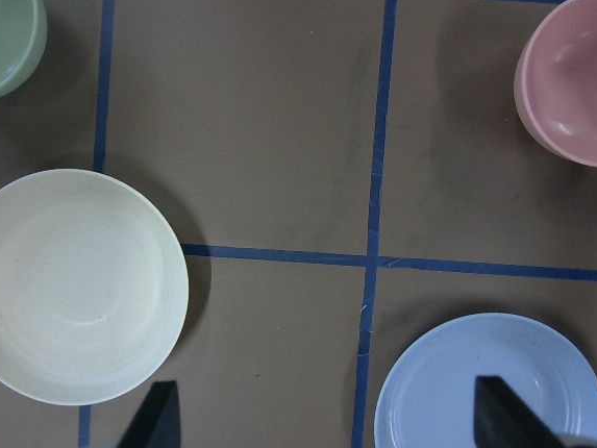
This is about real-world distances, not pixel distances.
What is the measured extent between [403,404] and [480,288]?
126mm

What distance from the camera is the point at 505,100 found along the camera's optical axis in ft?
1.408

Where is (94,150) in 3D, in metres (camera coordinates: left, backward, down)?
(0.181, -0.424, -0.065)

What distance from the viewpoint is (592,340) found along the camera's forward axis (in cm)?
44.7

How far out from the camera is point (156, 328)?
0.422 meters

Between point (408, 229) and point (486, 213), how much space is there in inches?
2.76

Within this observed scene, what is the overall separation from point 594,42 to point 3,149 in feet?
1.703

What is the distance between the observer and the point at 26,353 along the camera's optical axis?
42.4cm

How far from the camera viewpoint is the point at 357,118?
0.427m

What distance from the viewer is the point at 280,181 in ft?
1.408

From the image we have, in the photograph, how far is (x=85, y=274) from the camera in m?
0.425

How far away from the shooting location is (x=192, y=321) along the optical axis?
17.15 inches

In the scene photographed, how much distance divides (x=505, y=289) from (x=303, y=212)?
0.195 metres

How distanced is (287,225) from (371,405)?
0.182m

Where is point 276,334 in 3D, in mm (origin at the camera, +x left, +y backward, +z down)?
(20, -438, 100)

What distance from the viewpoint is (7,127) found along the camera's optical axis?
1.380 ft

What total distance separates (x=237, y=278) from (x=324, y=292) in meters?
0.079

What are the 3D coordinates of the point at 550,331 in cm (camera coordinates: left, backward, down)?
(-21.4, -41.8, 9.2)
